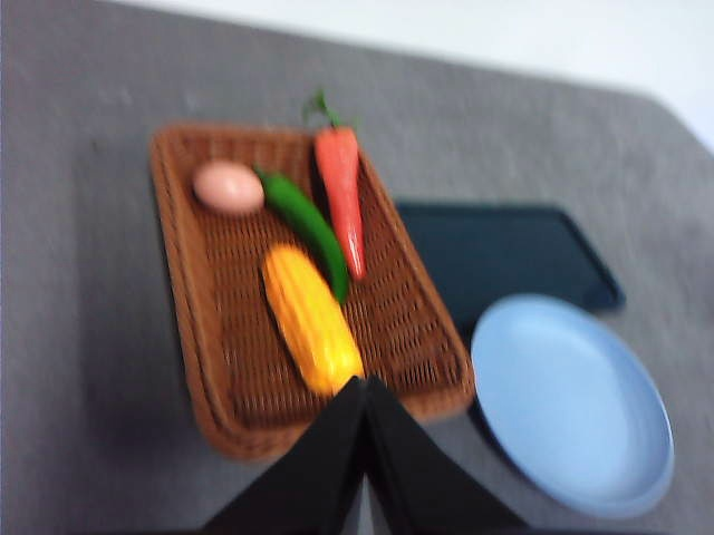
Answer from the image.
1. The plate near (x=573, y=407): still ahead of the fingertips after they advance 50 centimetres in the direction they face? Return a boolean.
false
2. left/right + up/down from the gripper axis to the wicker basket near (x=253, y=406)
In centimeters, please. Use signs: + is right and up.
-7.9, -14.5
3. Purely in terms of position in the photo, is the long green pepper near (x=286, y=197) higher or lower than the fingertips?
higher
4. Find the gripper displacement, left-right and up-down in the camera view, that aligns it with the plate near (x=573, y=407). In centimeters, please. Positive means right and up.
19.1, -21.3
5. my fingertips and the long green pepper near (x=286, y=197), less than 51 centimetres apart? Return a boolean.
true
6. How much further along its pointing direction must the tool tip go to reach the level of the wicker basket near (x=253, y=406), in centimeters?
19.5
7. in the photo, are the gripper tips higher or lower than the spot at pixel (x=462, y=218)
lower
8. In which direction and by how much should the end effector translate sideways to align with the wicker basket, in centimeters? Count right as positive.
-7.9
